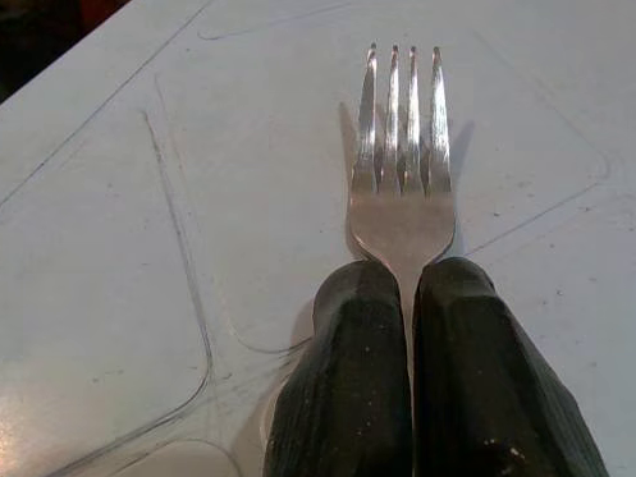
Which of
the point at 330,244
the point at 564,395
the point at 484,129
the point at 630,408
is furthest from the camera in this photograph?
the point at 484,129

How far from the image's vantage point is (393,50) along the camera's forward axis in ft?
0.53

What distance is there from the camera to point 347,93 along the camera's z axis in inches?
5.81

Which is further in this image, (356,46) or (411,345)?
(356,46)

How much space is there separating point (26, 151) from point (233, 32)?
0.239 ft

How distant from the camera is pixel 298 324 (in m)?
0.10

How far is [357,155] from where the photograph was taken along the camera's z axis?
0.443ft

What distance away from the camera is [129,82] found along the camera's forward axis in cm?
15.1

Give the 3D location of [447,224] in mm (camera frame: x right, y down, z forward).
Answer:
(30, -3, 119)

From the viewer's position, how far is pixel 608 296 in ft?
0.35

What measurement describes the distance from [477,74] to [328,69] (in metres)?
0.04

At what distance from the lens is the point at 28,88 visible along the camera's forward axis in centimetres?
14.6

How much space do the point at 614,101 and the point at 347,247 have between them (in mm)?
99

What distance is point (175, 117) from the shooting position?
14.1cm

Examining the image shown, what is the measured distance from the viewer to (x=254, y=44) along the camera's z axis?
164 mm

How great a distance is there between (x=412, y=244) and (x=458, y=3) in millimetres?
111

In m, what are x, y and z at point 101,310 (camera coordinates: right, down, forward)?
(-0.044, 0.015, 0.109)

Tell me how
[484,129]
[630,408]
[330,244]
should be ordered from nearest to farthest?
[630,408]
[330,244]
[484,129]

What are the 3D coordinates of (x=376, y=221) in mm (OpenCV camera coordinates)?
(14, -4, 123)

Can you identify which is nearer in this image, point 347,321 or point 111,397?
point 347,321

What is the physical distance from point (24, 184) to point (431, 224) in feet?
0.32

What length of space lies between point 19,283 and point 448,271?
3.50 inches
